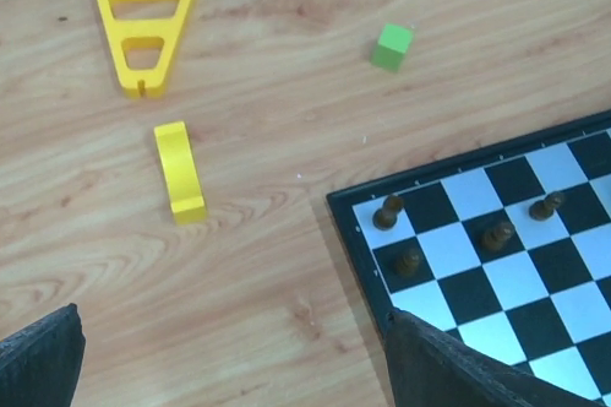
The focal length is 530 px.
Left or right: where is the board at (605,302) relative to the jaws? Tell me briefly. Answer: Looks like right.
how far forward must the claw go to be level with the board
Report lengths in cm. Answer in a sentence. Answer: The board is 12.8 cm ahead.
